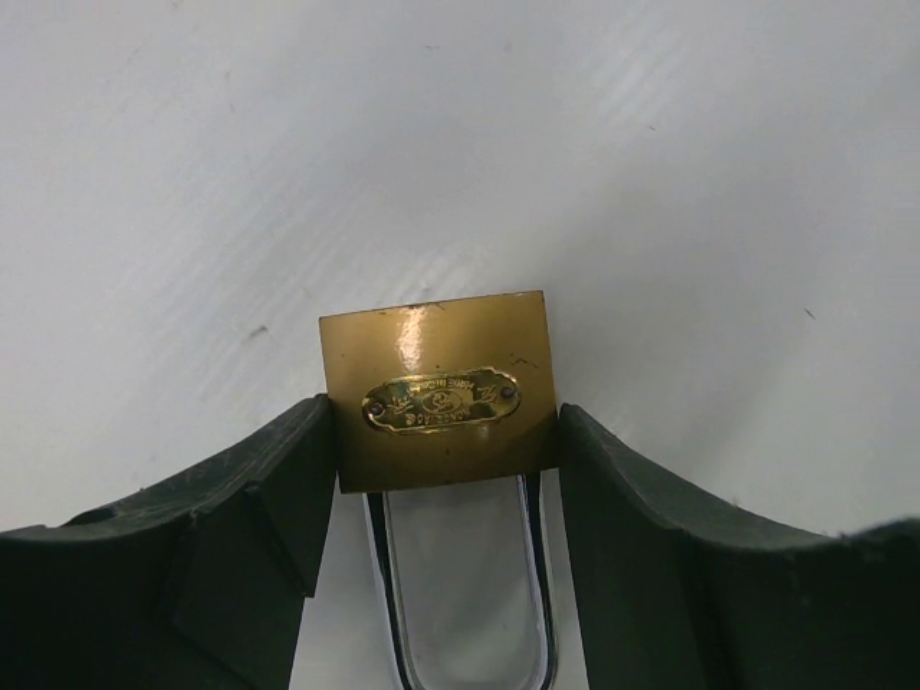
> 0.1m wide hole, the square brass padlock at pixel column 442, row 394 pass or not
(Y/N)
Y.
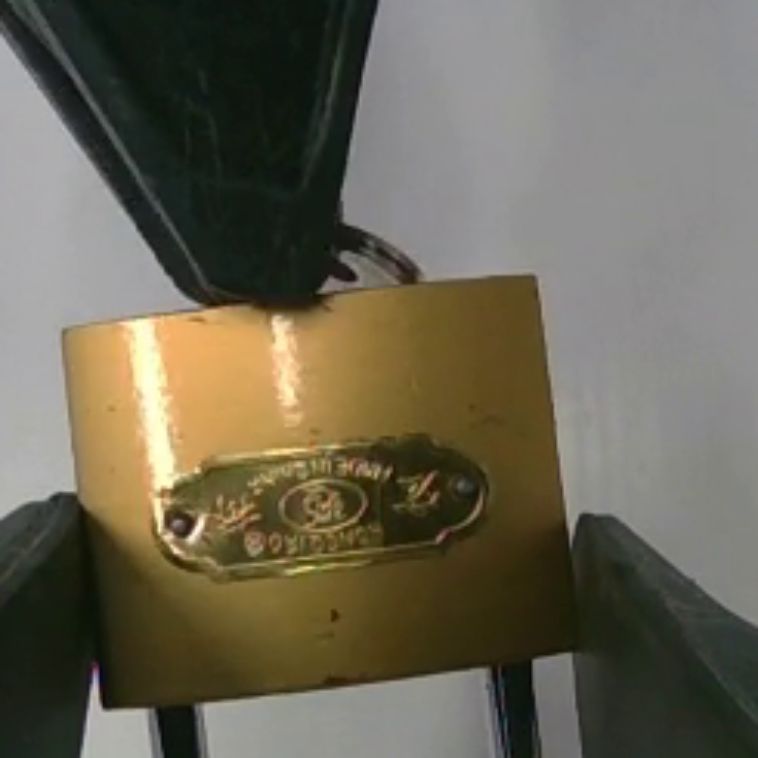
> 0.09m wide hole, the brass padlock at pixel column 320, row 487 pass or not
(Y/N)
Y.
